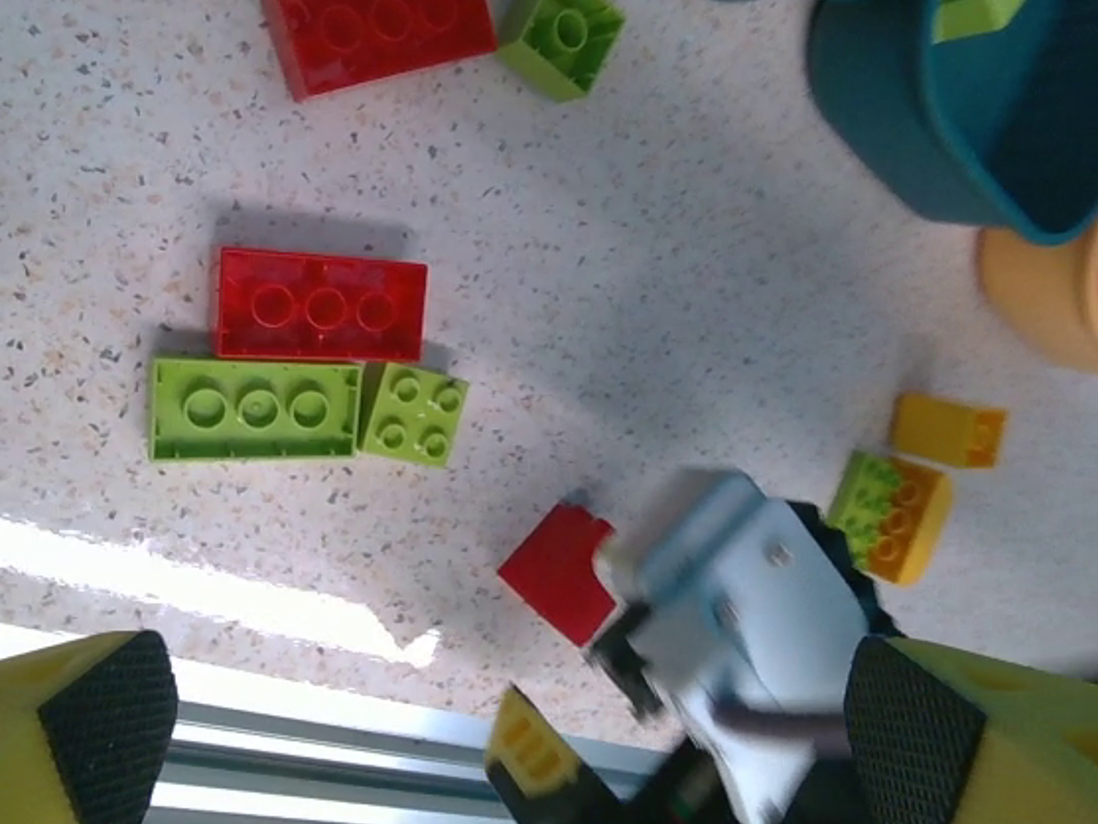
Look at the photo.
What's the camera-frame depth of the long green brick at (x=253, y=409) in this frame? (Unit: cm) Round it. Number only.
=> 24
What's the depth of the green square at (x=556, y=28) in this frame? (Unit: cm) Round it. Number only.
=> 25
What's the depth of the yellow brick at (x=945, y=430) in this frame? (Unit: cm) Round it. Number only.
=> 39
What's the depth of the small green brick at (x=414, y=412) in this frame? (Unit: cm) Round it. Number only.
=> 26
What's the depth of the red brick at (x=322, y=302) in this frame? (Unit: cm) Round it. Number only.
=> 23
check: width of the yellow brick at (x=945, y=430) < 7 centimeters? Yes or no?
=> yes
